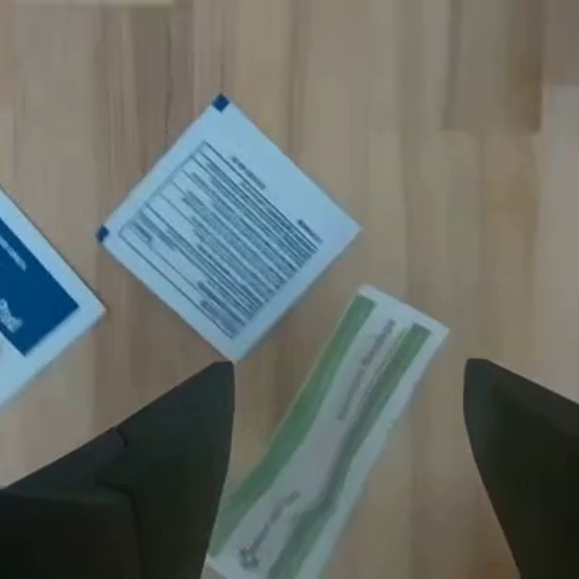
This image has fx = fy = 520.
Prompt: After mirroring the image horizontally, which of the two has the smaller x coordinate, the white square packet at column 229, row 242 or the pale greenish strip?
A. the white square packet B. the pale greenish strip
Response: B

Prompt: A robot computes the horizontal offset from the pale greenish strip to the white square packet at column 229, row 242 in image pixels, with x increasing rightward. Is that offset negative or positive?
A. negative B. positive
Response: A

